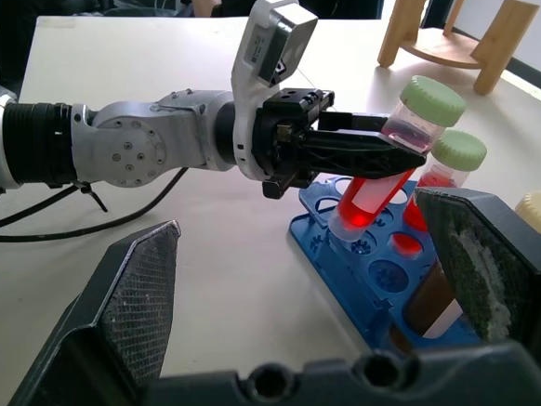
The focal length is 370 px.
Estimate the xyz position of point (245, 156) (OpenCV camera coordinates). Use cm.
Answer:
(-1.6, -3.0, 23.4)

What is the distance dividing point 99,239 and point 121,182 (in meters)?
0.060

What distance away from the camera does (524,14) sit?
0.518 m

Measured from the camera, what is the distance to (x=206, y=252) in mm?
296

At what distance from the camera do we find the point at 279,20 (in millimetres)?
192

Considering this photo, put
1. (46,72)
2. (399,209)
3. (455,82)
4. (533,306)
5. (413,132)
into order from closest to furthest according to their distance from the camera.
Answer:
(533,306) < (413,132) < (399,209) < (46,72) < (455,82)

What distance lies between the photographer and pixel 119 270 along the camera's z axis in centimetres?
7.0

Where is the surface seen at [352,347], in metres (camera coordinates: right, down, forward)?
(0.058, 0.103, 0.257)

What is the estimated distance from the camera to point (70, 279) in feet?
0.836

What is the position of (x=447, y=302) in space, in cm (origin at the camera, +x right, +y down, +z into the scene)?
(9.1, 5.1, 18.8)

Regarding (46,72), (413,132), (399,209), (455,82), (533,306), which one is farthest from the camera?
(455,82)

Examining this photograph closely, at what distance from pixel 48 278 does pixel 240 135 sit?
0.554 feet

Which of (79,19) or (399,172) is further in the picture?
(79,19)

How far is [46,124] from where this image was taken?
0.754ft

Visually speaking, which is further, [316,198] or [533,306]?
[316,198]

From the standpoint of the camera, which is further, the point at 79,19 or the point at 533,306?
the point at 79,19

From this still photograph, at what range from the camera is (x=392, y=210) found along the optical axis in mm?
282

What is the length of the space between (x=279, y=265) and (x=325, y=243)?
0.146 feet

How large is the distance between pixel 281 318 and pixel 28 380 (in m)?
0.223

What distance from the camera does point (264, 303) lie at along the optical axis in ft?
0.888

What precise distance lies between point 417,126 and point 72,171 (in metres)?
0.220

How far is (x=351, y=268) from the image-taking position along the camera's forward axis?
0.259 meters

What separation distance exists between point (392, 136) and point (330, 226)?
0.083 metres
